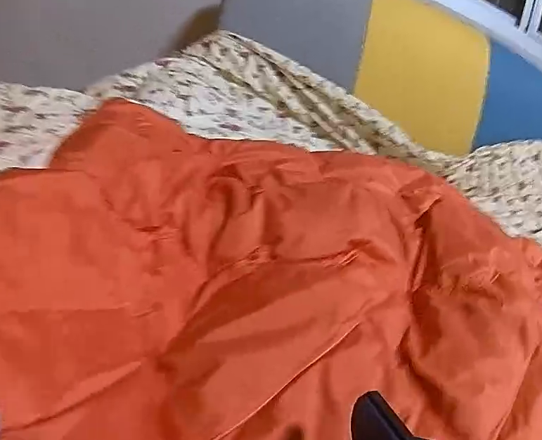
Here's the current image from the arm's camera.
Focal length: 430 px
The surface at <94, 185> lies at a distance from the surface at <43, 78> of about 158.4 centimetres.
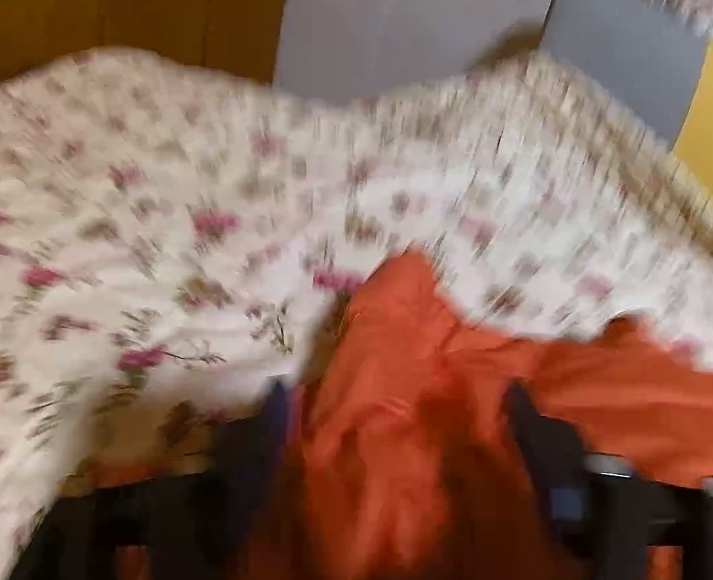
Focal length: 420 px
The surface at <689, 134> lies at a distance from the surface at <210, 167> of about 96.5 centimetres.
